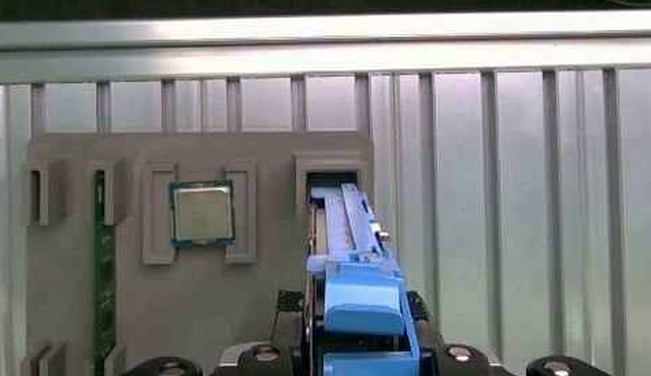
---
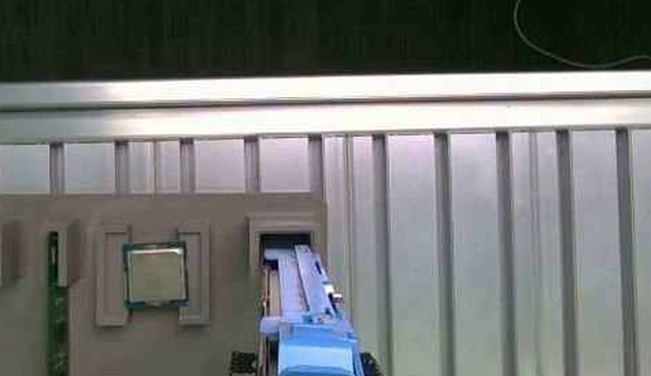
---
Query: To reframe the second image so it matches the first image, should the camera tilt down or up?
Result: down
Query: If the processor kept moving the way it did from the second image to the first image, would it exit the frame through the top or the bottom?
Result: the top
